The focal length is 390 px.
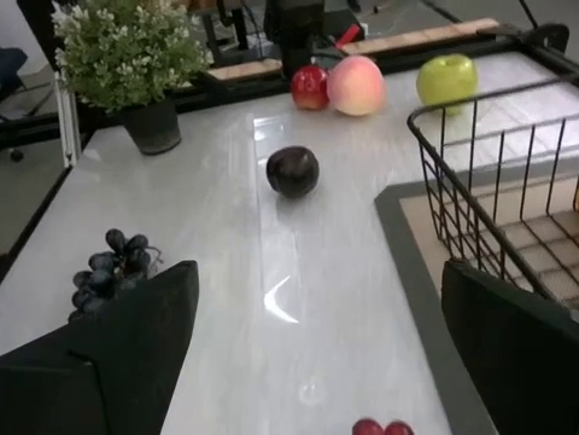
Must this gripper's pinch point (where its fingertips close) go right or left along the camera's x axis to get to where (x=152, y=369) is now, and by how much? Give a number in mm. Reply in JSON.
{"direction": "left", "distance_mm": 39}

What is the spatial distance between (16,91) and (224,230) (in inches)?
141.62

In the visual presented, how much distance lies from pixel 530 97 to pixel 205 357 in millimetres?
499

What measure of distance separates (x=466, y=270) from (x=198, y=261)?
317 millimetres

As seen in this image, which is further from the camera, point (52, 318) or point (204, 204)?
point (204, 204)

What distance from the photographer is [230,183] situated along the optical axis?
475mm

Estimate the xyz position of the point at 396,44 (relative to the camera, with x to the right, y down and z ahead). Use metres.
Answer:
(0.185, -0.300, 0.685)

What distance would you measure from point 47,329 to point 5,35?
3269mm

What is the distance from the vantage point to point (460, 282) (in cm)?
9.6

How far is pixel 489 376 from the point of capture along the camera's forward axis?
0.086m

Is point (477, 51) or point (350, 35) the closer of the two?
point (477, 51)

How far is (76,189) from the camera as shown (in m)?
0.525

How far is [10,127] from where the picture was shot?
26.58 inches

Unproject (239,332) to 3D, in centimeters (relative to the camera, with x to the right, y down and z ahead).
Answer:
(-4.0, 9.1, 31.5)

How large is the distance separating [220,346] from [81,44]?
361mm

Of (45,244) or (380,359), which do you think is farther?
(45,244)

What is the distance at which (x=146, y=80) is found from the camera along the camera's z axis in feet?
1.499

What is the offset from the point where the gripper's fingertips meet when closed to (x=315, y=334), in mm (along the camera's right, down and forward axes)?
(8, 70, 194)

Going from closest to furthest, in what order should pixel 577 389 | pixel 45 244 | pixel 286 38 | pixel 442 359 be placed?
pixel 577 389 < pixel 442 359 < pixel 45 244 < pixel 286 38

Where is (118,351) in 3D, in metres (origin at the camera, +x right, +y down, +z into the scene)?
(-0.029, 0.022, 0.066)

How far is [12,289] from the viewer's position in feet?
1.303

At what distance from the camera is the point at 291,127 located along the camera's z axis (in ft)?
1.809

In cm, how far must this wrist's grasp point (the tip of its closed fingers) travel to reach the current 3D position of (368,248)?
25.7

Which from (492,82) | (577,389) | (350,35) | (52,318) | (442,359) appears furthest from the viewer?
(350,35)

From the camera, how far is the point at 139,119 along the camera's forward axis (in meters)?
0.510

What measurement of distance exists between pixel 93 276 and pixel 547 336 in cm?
33.0

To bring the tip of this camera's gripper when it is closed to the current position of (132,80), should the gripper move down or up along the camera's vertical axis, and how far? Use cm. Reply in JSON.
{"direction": "up", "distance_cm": 17.2}
